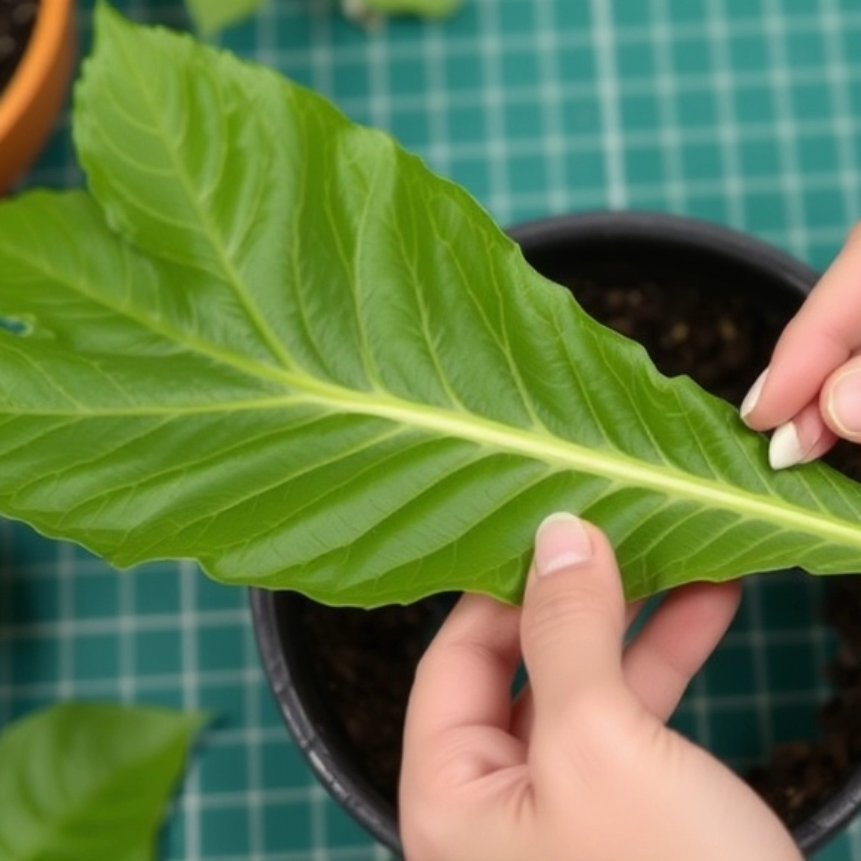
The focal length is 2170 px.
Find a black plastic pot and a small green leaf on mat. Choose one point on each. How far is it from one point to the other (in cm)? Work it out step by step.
Black plastic pot: pixel (770, 293), depth ≈ 50.6 cm
Small green leaf on mat: pixel (69, 787), depth ≈ 53.3 cm
Difference across the image ≈ 20.8 cm
Depth difference = 53.3 - 50.6 = 2.7 cm
Total distance = √(difference across the image² + depth difference²) = √(20.8² + 2.7²) = 21.0 cm
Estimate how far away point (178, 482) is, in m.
0.442
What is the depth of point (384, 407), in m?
0.450
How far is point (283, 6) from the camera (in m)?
0.625
